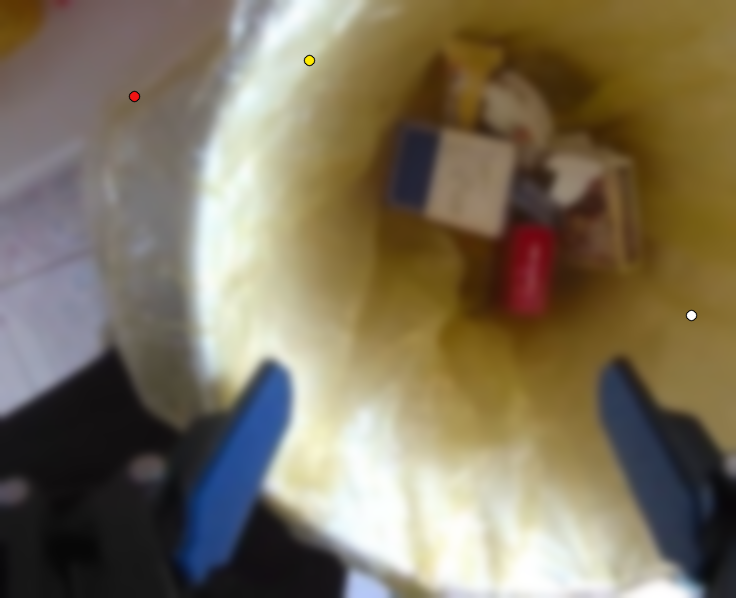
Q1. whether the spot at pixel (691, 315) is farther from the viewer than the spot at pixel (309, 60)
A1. yes

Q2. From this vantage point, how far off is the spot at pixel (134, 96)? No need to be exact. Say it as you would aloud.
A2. ten centimetres

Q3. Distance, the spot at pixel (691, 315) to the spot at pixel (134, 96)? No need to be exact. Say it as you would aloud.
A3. twenty-six centimetres

